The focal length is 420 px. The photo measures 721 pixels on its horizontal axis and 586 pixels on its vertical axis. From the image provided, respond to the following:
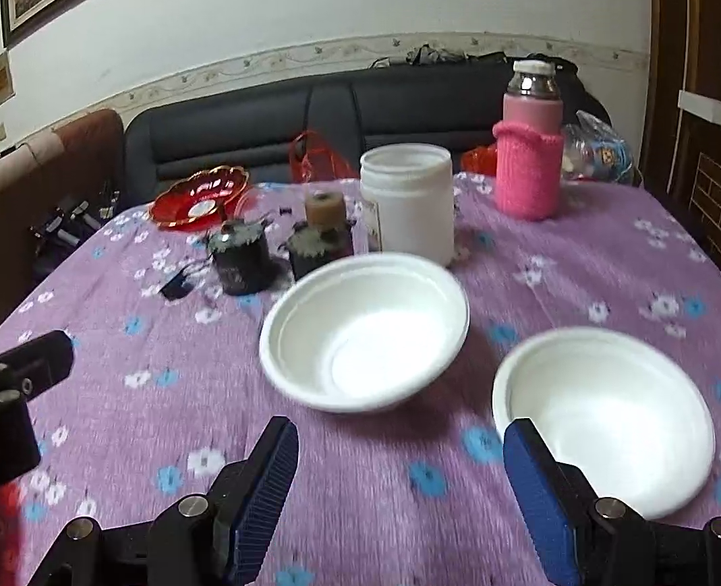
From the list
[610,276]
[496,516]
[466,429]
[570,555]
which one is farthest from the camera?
[610,276]

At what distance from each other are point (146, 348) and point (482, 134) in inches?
49.61

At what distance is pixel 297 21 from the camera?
1352mm

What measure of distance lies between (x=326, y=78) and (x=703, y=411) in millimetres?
1495

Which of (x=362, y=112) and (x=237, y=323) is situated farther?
(x=362, y=112)

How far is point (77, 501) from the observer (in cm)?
21.2

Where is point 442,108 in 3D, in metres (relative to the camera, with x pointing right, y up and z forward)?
(0.264, 0.624, 1.275)

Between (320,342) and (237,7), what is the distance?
1637 millimetres

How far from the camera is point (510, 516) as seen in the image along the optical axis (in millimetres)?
184

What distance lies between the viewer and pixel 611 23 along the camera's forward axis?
1.175 meters

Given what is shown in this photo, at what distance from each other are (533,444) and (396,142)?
4.389 feet

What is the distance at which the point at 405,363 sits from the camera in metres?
0.274

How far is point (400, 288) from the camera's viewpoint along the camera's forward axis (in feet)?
0.975

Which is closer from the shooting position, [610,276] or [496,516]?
[496,516]

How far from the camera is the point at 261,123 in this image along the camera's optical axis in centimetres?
134.8

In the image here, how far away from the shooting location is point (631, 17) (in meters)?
1.134

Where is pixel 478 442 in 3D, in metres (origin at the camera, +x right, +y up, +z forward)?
(0.067, -0.086, 0.221)

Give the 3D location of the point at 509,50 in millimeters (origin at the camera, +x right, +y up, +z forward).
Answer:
(547, 944, 1324)

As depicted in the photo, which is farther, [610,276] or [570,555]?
[610,276]

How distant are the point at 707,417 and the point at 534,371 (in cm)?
11.2

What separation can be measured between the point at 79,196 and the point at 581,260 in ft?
5.511

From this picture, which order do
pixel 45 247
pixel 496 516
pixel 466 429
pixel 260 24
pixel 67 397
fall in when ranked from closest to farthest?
pixel 496 516
pixel 466 429
pixel 67 397
pixel 45 247
pixel 260 24

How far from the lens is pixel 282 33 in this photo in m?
1.383
